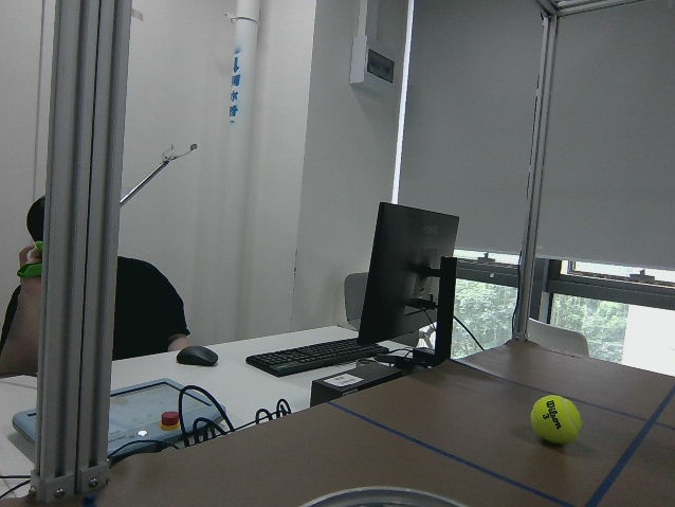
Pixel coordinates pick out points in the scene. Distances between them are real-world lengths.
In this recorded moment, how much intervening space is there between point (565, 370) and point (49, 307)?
1.049m

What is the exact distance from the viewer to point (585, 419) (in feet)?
2.715

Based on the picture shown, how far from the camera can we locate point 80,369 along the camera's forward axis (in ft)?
1.599

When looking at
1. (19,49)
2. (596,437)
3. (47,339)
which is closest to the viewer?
(47,339)

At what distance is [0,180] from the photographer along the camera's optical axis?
1.821 metres

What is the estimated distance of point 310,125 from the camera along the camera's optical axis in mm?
2442

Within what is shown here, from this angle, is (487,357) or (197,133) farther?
(197,133)

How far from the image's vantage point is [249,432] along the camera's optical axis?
2.215 ft

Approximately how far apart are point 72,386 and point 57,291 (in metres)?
0.096

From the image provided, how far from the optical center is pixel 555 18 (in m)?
1.387

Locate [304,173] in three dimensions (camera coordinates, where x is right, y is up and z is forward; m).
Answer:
(-0.165, 0.398, 2.430)

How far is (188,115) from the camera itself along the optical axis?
8.134 ft

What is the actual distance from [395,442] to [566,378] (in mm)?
564

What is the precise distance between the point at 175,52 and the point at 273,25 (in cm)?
51.8

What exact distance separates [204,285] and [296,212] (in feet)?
2.103

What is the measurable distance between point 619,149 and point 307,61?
1588 mm

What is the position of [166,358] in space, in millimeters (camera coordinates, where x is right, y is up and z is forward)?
(-450, -276, 1294)

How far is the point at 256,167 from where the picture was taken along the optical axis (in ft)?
8.460

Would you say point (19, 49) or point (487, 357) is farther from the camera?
point (19, 49)

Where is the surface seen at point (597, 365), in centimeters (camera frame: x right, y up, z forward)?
(62.7, -27.1, 118.3)

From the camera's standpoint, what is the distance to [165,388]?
1.002m

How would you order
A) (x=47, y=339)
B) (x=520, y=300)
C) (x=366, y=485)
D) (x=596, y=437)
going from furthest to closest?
1. (x=520, y=300)
2. (x=596, y=437)
3. (x=366, y=485)
4. (x=47, y=339)

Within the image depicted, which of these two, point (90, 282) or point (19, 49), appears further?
point (19, 49)
